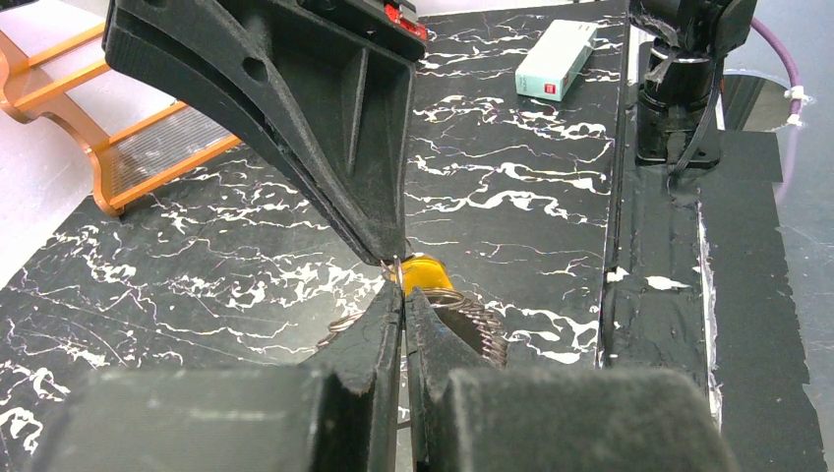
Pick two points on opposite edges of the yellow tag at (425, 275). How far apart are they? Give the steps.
Actual size ~ 1.3 cm
Endpoints: (422, 255), (427, 288)
Size in pixels = sqrt((427 - 422)**2 + (288 - 255)**2) = 33 px
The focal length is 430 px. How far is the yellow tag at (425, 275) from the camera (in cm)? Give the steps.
Depth = focal length * actual size / size in pixels = 430 * 1.3 / 33 = 16.9 cm
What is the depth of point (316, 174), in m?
0.148
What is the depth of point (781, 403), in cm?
27.0
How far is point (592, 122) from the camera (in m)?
0.459
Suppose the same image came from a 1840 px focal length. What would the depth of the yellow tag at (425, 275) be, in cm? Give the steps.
Depth = focal length * actual size / size in pixels = 1840 * 1.3 / 33 = 72.5 cm
